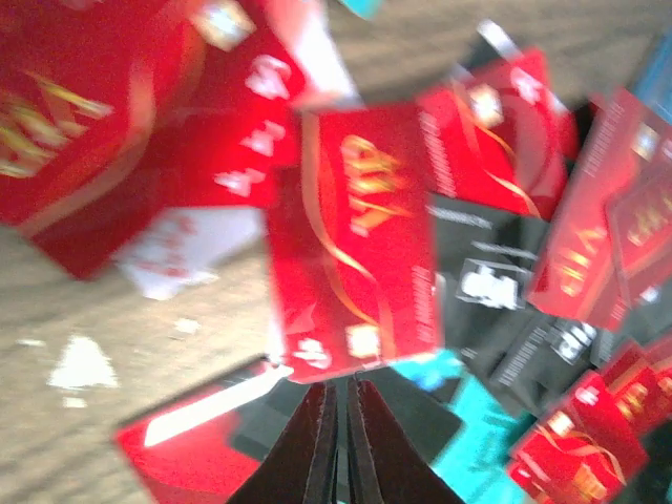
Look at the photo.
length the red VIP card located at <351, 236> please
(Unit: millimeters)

84

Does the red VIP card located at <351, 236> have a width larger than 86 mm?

no

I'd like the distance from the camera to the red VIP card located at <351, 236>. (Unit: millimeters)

131

